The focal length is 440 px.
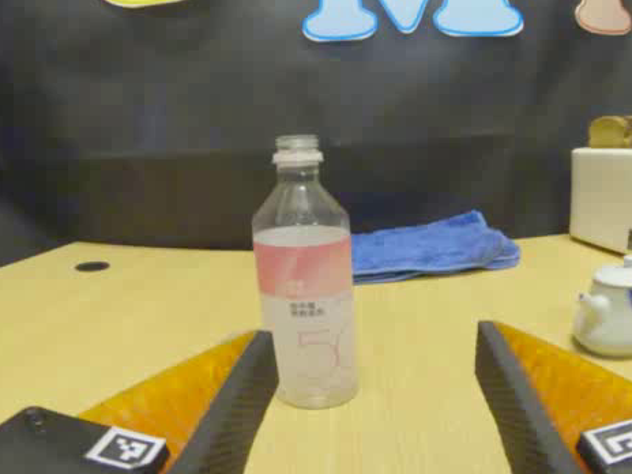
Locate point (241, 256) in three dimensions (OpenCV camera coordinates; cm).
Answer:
(-10.1, 3.3, 58.9)

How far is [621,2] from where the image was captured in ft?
1.564

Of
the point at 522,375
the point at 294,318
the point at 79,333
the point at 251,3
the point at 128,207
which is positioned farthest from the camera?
the point at 128,207

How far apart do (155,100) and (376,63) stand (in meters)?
0.322

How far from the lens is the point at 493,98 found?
0.536 metres

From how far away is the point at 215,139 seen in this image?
0.577 m

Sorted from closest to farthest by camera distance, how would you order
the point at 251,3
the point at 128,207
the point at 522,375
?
the point at 522,375, the point at 251,3, the point at 128,207

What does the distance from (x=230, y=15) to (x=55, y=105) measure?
332 mm

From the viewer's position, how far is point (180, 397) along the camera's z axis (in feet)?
0.327

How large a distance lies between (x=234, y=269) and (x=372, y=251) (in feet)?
0.574

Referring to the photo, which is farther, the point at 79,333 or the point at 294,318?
the point at 79,333

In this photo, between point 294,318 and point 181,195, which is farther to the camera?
point 181,195

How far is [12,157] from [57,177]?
0.115 meters

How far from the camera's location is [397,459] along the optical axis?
205 millimetres

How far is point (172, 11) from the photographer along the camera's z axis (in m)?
0.536

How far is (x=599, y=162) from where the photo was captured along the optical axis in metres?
0.481

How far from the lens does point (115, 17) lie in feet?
1.782

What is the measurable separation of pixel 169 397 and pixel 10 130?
742mm

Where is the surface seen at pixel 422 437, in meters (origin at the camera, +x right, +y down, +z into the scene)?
(0.055, 0.134, 0.221)

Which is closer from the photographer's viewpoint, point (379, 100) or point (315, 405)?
point (315, 405)

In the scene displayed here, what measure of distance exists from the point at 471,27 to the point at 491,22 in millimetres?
32

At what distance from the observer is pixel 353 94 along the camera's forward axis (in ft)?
1.796

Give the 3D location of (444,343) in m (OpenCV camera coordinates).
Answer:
(0.099, 0.101, 0.331)
